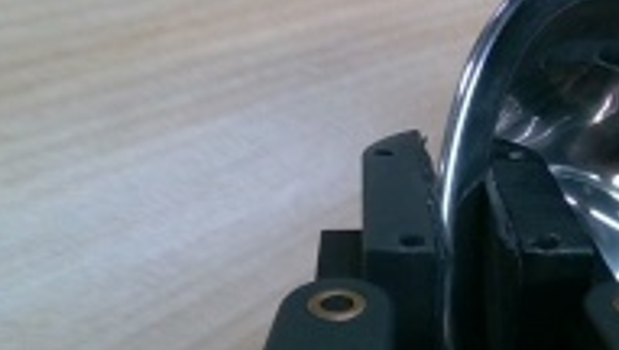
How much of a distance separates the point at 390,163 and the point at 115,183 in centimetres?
7.2

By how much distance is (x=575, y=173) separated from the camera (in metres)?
0.175

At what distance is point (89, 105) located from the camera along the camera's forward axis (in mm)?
158

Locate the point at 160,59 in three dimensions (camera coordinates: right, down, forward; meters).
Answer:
(-0.035, -0.027, 0.170)

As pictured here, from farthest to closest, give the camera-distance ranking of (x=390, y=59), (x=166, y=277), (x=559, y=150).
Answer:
1. (x=390, y=59)
2. (x=559, y=150)
3. (x=166, y=277)

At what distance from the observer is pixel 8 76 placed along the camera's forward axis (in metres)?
0.155

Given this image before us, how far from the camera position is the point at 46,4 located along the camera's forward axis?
6.52 inches

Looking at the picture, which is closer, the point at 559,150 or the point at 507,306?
the point at 507,306

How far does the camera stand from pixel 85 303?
13.9cm

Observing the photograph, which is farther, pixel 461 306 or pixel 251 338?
pixel 251 338

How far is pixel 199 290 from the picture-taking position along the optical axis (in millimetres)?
148

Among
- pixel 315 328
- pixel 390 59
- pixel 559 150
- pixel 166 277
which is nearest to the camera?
pixel 315 328

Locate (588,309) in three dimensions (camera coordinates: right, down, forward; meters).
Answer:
(0.029, 0.014, 0.070)

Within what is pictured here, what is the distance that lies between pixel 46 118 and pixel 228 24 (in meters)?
0.052

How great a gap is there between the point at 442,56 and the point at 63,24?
103 millimetres

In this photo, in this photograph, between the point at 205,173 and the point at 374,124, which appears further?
the point at 374,124

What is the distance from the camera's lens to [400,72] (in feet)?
0.644

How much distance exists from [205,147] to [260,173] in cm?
1.4

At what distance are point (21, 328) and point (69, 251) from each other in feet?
0.055

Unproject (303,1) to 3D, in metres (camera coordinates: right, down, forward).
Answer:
(-0.001, -0.048, 0.195)

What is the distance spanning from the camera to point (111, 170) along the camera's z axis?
0.153 meters

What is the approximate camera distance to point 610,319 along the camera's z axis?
0.222 ft

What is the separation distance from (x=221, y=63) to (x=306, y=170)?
0.034 m
